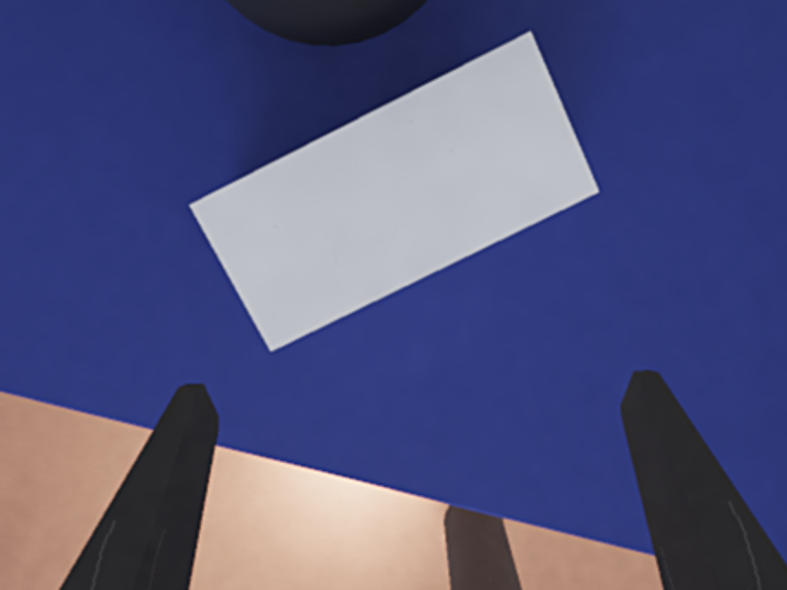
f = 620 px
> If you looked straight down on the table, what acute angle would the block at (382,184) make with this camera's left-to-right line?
About 27 degrees.
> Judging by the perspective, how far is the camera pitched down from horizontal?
About 79 degrees.
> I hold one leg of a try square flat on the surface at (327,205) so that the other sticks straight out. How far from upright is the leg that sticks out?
About 0 degrees.
